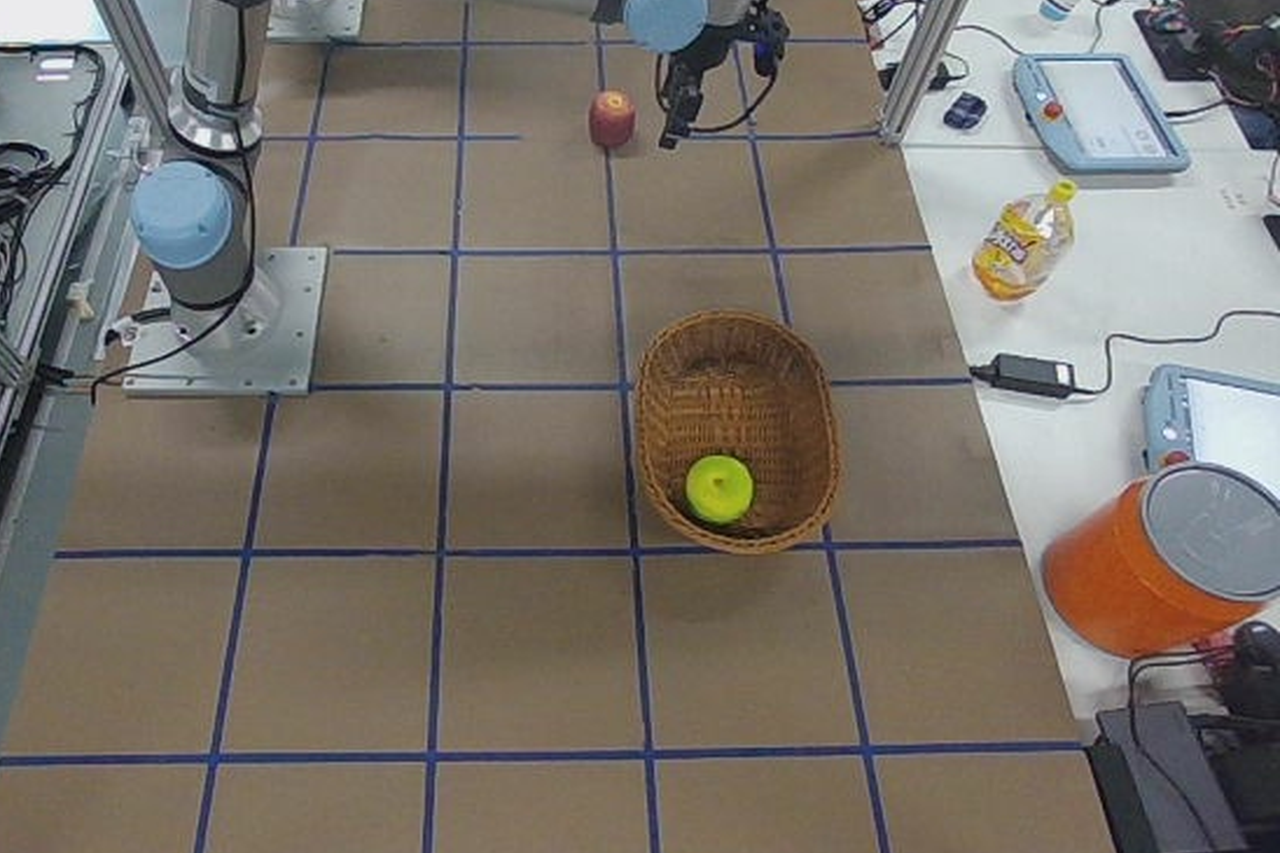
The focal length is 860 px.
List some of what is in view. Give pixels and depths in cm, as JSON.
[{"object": "green apple", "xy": [720, 489], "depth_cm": 101.0}, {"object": "orange juice bottle", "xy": [1028, 232], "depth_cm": 126.4}, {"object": "orange cylindrical container", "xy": [1169, 557], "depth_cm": 92.0}, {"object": "dark blue checkered pouch", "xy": [965, 111], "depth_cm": 152.0}, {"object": "black power adapter", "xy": [1033, 375], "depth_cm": 125.5}]
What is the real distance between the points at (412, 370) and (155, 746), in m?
0.555
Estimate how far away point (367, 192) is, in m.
1.357
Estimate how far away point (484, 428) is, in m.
1.150
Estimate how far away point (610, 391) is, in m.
1.178
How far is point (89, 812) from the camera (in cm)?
91.9
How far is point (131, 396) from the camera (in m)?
1.175
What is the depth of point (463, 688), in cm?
98.3
